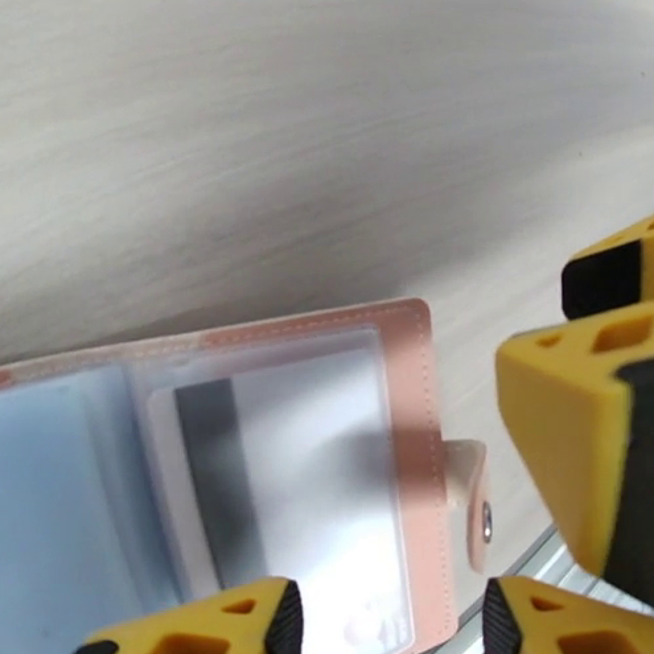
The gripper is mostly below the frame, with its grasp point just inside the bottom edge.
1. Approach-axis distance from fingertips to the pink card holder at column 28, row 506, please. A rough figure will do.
around 6 millimetres
